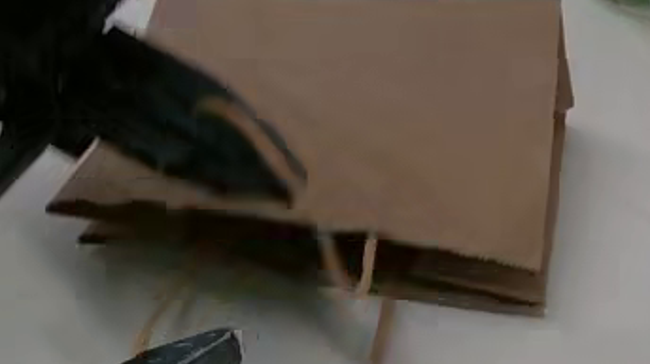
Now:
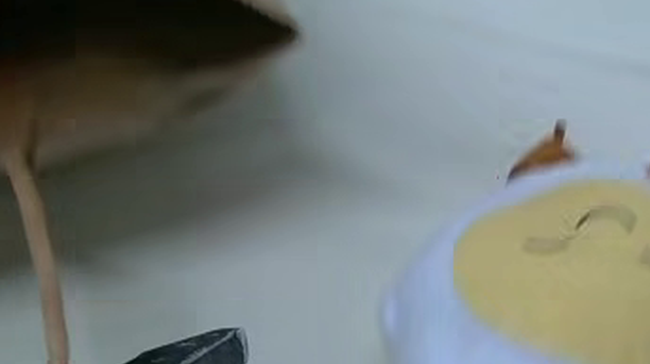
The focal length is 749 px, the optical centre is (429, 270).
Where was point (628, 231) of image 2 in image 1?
out of view
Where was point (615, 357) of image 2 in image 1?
out of view
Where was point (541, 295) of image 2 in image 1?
out of view
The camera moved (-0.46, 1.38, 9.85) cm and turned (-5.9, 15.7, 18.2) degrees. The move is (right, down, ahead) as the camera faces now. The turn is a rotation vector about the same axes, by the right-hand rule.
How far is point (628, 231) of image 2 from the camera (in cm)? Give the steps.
In image 1: out of view, so can't triangulate
Estimated depth ~ 14.1 cm
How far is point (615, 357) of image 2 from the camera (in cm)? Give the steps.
In image 1: out of view, so can't triangulate
Estimated depth ~ 11.7 cm
